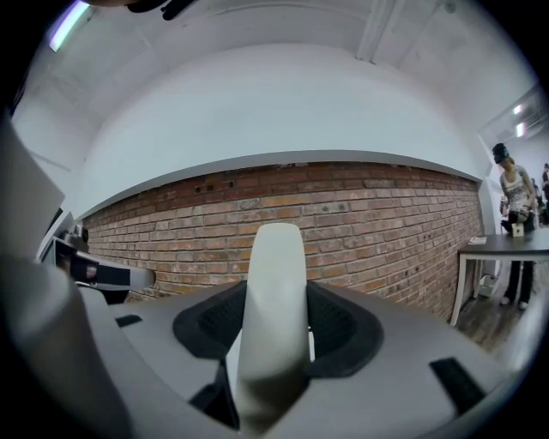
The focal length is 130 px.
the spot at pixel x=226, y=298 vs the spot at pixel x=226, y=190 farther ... The spot at pixel x=226, y=190.
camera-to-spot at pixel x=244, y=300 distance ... 8.8 cm.
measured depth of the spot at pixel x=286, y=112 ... 53.3 cm.
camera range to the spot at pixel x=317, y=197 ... 61.2 cm.
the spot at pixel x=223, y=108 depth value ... 55.3 cm.
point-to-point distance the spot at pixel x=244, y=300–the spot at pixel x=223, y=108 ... 86.1 cm.
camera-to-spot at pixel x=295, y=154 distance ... 52.4 cm.
